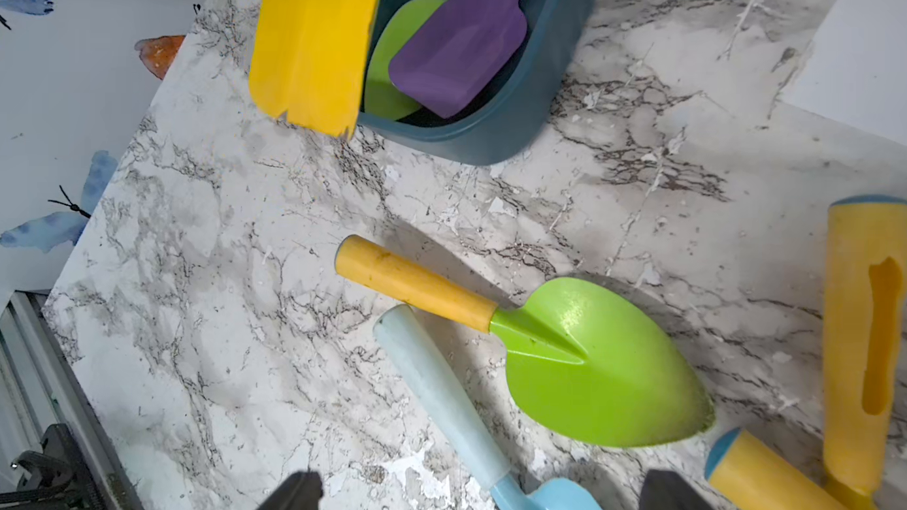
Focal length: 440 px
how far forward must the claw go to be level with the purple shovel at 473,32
23.5 centimeters

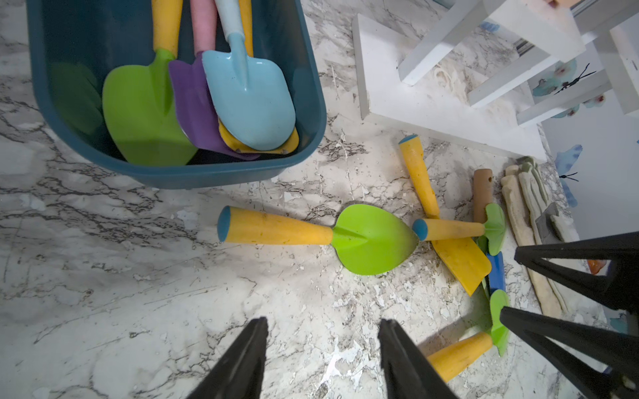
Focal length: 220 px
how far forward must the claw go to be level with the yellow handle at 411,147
21.5 centimeters

